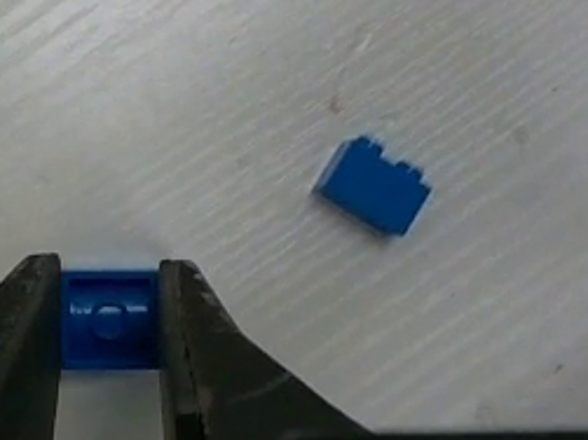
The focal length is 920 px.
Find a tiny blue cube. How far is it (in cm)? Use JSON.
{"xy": [380, 190], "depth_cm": 15.2}
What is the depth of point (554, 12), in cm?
16.1
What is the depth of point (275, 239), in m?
0.157
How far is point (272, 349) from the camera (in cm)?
15.7
